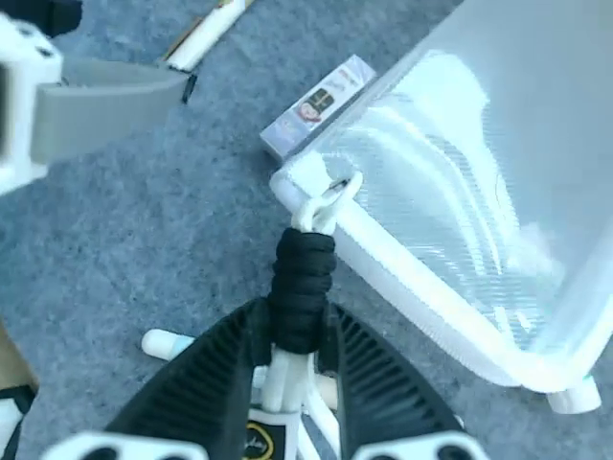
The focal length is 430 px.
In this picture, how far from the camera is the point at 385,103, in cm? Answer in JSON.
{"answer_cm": 22}
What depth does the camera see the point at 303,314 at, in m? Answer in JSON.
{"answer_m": 0.12}
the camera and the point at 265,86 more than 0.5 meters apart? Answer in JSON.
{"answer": false}
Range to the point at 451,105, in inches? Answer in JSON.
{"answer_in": 9}
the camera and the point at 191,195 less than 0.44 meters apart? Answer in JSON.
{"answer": true}
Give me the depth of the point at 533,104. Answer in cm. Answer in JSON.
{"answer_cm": 22}
